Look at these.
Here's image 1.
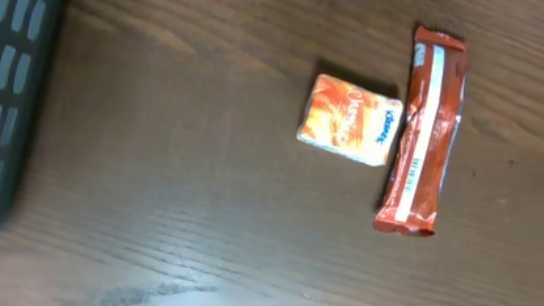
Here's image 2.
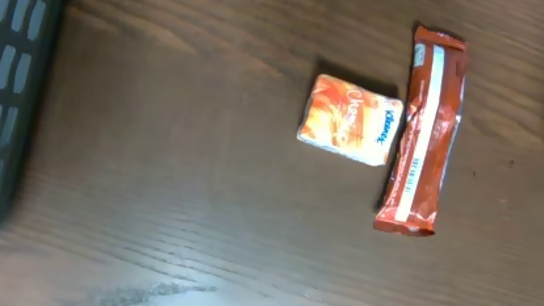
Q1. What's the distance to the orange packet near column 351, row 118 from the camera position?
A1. 13.0 inches

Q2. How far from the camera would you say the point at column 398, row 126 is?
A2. 13.8 inches

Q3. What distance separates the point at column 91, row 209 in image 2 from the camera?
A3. 14.2 inches

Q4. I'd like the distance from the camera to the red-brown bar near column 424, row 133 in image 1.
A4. 13.2 inches

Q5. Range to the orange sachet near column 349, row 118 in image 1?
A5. 13.0 inches

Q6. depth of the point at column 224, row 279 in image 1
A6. 14.1 inches

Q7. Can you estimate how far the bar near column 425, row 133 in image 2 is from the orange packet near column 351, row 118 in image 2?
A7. 2.4 inches

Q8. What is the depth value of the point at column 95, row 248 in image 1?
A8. 14.2 inches

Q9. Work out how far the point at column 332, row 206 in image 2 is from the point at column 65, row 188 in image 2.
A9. 8.5 inches

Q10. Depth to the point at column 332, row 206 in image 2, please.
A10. 14.2 inches

